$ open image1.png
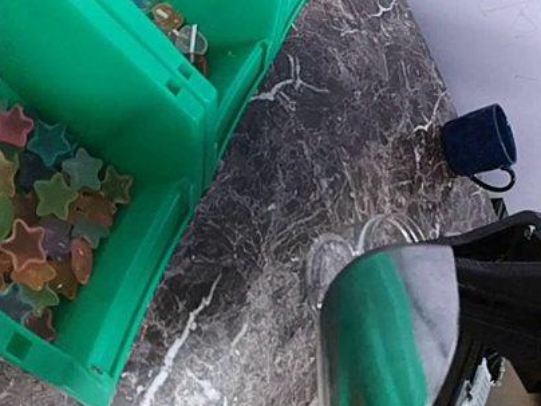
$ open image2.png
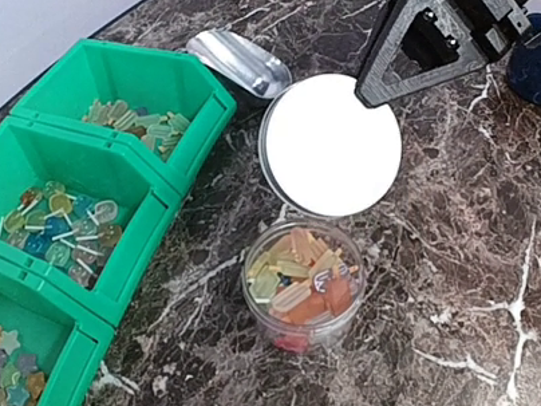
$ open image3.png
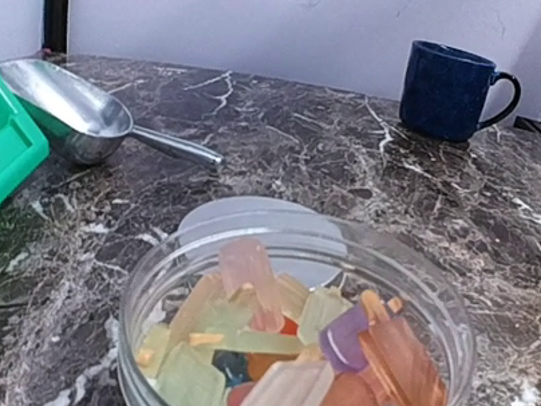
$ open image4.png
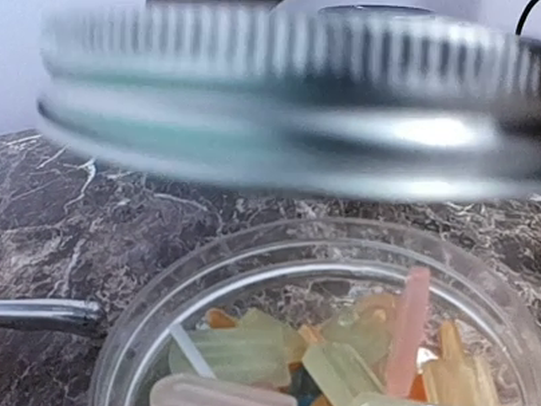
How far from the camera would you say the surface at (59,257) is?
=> Somewhere near 22 cm.
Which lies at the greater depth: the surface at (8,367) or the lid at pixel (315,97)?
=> the surface at (8,367)
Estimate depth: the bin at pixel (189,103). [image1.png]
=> Roughly 18 cm.
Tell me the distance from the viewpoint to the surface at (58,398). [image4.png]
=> Roughly 14 cm.
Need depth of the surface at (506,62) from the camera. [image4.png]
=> Around 3 cm.
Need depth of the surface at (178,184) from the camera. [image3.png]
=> It's 28 cm away.
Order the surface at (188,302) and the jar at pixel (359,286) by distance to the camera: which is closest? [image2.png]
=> The closer one is the jar at pixel (359,286).
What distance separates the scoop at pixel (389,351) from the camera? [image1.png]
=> About 8 cm from the camera.
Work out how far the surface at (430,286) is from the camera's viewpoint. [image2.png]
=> It's about 36 cm away.
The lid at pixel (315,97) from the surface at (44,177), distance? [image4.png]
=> Around 33 cm, point to point.
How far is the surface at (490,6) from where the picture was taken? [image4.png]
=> 49 cm or so.
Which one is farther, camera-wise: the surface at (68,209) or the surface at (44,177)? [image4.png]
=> I'd go with the surface at (44,177).
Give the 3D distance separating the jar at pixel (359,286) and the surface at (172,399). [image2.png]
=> That's roughly 16 cm.
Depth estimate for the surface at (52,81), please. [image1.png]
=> About 19 cm.
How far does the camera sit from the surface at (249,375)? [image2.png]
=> I'd estimate 32 cm.
